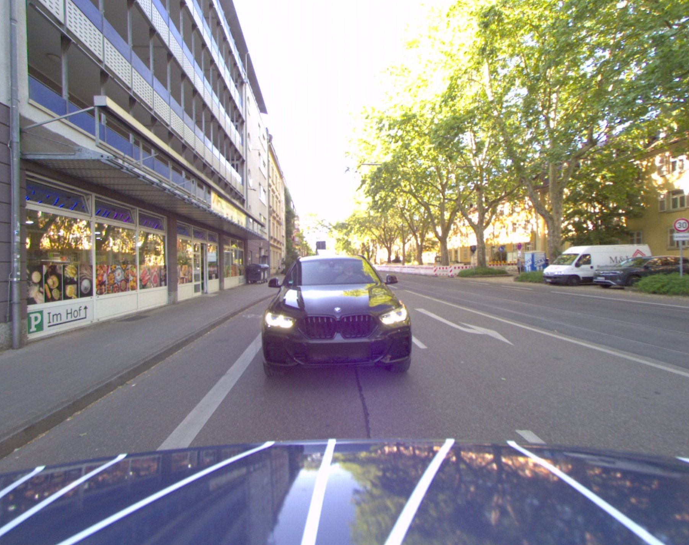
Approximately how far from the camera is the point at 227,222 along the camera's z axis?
1377 cm

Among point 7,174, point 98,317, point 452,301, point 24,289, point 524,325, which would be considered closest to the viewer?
point 7,174

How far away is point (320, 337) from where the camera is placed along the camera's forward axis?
4.32 metres

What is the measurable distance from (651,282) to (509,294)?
609 centimetres

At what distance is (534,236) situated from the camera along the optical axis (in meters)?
45.3

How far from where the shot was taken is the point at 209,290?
1620cm

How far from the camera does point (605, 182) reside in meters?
31.8

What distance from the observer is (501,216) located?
173 ft

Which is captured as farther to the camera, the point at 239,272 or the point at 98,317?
the point at 239,272

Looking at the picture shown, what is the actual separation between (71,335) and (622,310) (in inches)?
578

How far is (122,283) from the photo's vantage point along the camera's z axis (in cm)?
893

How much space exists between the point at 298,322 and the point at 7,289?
4872 mm

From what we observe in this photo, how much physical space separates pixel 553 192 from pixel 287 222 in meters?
41.1

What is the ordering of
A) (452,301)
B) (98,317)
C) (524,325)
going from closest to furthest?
(98,317)
(524,325)
(452,301)

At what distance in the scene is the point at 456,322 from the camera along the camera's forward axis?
929 centimetres

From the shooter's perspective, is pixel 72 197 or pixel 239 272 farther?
pixel 239 272

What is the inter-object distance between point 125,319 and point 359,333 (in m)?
7.63

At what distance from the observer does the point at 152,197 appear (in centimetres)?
832

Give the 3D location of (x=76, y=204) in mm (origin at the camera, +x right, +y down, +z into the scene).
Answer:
(-6359, -1591, 7976)

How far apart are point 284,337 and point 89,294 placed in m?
5.97

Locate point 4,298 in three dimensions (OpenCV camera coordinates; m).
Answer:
(-5.38, 0.40, 5.32)

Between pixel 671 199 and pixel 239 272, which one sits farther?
pixel 671 199

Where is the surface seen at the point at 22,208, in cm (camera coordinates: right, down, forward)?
(-559, -110, 582)
